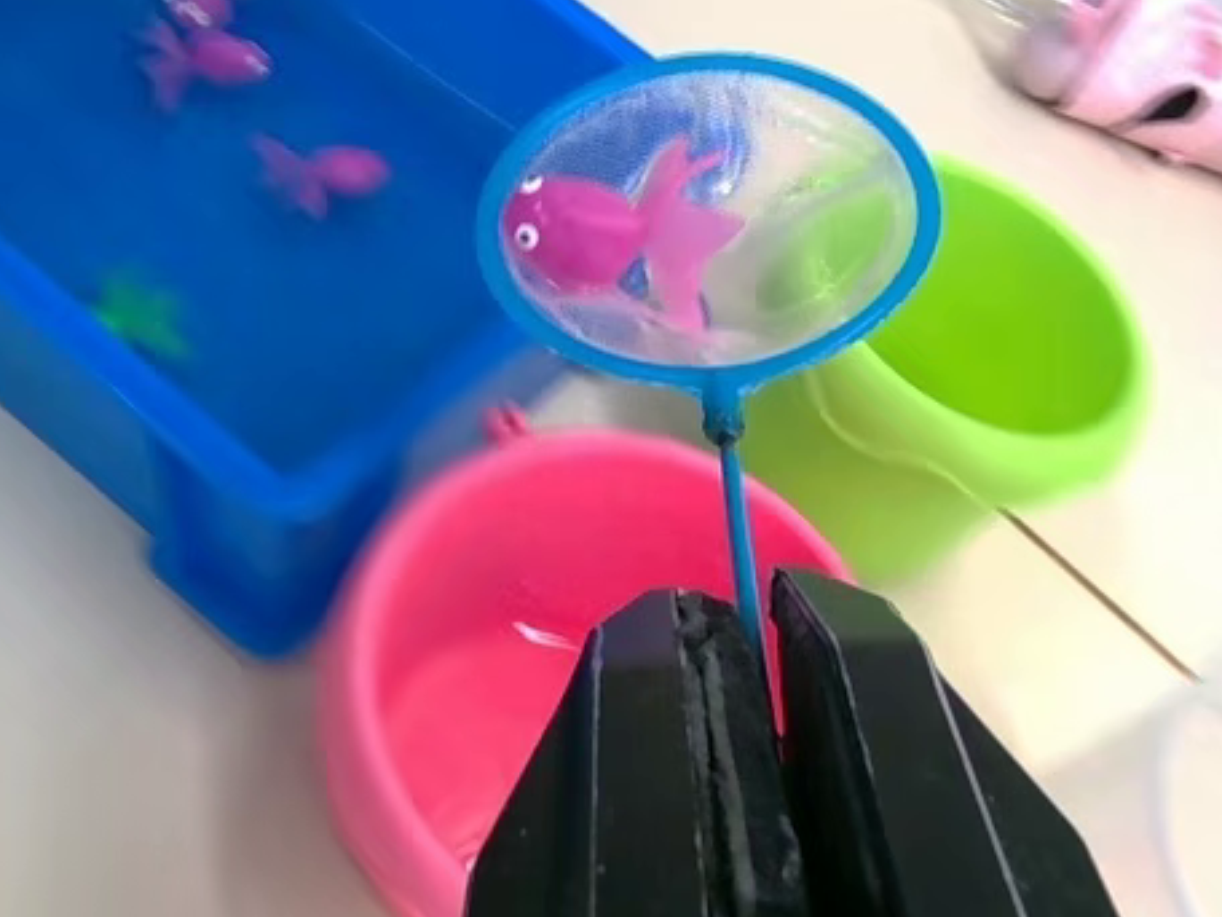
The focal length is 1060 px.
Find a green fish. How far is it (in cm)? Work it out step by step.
Position in the image: (138, 315)
Opposite edges: (101, 300), (178, 331)
Size in the image = sqrt((178 - 101)^2 + (331 - 300)^2) = 83 px
Actual size: about 2.1 cm
Distance = focal length * actual size / size in the image = 1060 * 2.1 / 83 = 26.8 cm
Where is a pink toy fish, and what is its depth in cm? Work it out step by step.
Position in the image: (577, 229)
Opposite edges: (524, 184), (721, 246)
Size in the image = sqrt((721 - 524)^2 + (246 - 184)^2) = 207 px
Actual size: about 3.5 cm
Distance = focal length * actual size / size in the image = 1060 * 3.5 / 207 = 17.9 cm
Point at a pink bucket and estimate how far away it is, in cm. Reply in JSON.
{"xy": [518, 615], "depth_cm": 25.6}
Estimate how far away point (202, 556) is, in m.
0.235
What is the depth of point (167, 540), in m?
0.241
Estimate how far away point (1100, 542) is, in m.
0.380
